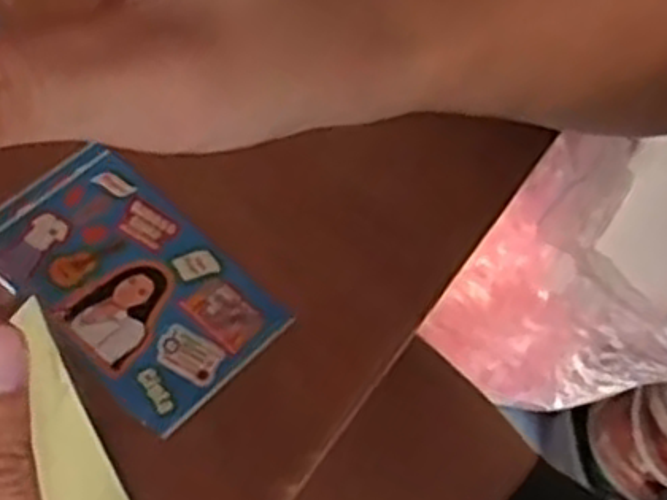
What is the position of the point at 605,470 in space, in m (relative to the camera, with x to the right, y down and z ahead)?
(0.328, 0.267, 1.299)

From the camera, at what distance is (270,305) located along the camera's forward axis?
0.35m

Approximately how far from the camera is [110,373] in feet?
1.09

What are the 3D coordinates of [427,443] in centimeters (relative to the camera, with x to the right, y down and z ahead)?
(4.3, 8.9, 48.6)

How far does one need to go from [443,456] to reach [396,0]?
30.1 cm

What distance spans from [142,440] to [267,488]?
0.136ft

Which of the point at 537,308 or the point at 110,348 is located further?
the point at 537,308

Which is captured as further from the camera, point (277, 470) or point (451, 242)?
point (451, 242)

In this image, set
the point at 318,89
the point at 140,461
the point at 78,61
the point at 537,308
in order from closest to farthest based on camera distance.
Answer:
the point at 78,61, the point at 318,89, the point at 140,461, the point at 537,308

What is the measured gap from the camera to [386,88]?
0.767ft

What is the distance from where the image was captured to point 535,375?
704 mm

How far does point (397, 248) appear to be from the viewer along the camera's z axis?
0.38m

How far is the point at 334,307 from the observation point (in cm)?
36.1

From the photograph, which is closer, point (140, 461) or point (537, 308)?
point (140, 461)

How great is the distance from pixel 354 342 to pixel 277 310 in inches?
1.12

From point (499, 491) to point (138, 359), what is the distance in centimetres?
21.6

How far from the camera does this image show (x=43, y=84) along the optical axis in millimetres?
175

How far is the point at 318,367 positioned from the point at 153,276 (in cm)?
6.4

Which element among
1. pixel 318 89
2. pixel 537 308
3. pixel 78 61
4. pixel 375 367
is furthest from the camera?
pixel 537 308

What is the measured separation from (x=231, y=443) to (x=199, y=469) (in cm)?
1.3

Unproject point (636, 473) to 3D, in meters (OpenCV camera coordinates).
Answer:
(0.350, 0.260, 1.251)

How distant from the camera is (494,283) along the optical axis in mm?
756

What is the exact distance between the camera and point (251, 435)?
33.1 cm
